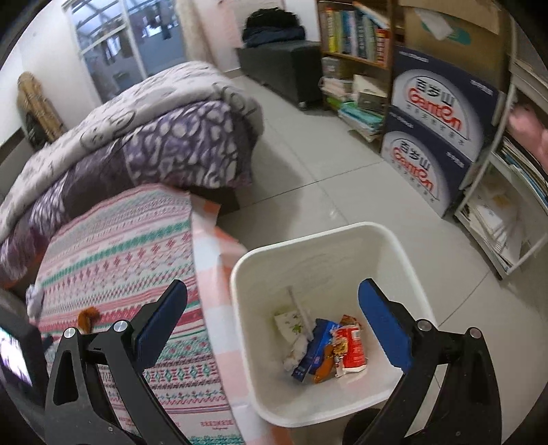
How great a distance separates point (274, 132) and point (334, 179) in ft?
1.414

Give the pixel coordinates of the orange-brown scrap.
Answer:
(87, 316)

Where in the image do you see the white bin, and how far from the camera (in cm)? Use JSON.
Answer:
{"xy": [405, 262], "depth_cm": 23.0}

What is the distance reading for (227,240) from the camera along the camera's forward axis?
0.320 metres

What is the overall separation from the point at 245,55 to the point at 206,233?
6.369 feet

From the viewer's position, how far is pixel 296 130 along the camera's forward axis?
3.126ft

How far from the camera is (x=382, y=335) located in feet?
0.255

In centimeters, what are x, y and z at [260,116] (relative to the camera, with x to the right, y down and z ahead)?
(-4.2, -32.4, 58.0)

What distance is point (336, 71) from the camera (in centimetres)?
78.1

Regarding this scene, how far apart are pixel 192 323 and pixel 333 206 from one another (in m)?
0.536

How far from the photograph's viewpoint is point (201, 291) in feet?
0.804

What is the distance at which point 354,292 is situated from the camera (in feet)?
1.241

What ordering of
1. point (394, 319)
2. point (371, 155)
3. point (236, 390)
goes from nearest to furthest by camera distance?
point (394, 319)
point (236, 390)
point (371, 155)

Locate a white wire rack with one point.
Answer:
(507, 205)

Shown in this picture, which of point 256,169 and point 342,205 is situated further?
point 256,169

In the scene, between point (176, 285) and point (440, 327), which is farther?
point (440, 327)

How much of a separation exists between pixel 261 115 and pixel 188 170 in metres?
0.291

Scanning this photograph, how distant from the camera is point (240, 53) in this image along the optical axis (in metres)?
1.558

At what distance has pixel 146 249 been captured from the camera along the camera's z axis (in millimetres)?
295

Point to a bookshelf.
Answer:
(356,38)

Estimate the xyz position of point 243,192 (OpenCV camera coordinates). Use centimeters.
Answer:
(-11.0, -11.1, 73.3)
